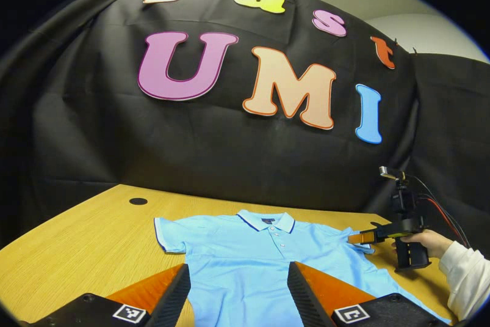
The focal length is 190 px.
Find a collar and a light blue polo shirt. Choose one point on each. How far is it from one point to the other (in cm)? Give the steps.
Collar: at (283, 222), depth ≈ 49.0 cm
Light blue polo shirt: at (232, 268), depth ≈ 28.7 cm
Difference in the image plane ≈ 13.0 cm
Depth difference = 49.0 − 28.7 = 20.3 cm
Total distance = √(difference in the image plane² + depth difference²) = √(13.0² + 20.3²) = 24.1 cm
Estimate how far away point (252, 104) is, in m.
0.56
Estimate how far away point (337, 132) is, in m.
0.61
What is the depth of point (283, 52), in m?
0.51
